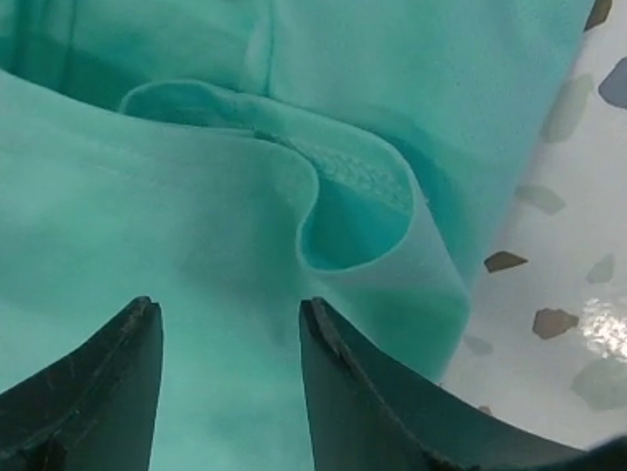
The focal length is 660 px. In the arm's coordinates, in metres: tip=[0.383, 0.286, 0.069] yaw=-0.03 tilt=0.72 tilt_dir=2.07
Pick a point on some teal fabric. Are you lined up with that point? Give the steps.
Teal fabric: pixel (230, 72)
Where the gripper would land if it went straight down: (276, 271)
Offset right in the picture ≈ -0.018 m
Offset up in the picture ≈ 0.051 m
Picture right, in the arm's axes = (cos(yaw), sin(yaw)) = (cos(-0.03), sin(-0.03)) = (1.000, -0.030)
Picture up, in the arm's axes = (-sin(yaw), cos(yaw)) = (0.030, 1.000)
Move = offset right · picture right + offset up · picture up = -0.018 · (1.000, -0.030) + 0.051 · (0.030, 1.000) = (-0.016, 0.052) m
Goal = tip + move = (0.383, 0.286) + (-0.016, 0.052) = (0.367, 0.338) m
Distance to move = √((-0.016)² + 0.052²) = 0.054 m
Lined up (within 0.02 m)? 0.054 ≥ 0.02, so no
